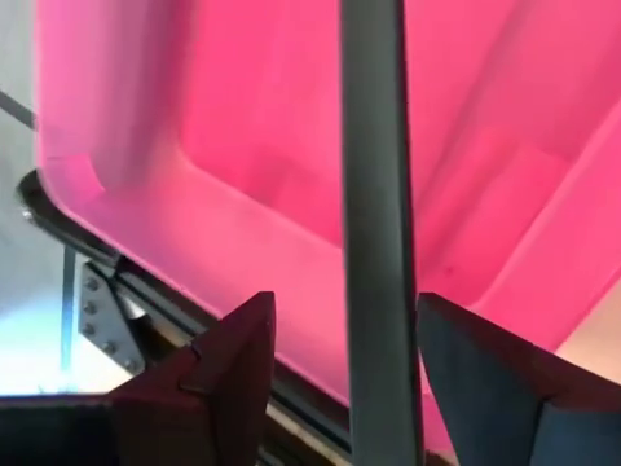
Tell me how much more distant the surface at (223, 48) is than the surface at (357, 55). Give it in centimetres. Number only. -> 7.4
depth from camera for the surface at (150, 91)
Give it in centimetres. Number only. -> 19.5
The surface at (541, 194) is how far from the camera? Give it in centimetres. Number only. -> 14.9
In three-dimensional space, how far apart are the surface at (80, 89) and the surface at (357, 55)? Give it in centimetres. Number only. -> 12.1
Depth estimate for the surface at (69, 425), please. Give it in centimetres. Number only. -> 3.5
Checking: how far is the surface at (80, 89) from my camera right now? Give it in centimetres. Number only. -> 16.9
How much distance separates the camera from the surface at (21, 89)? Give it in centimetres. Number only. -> 154.9
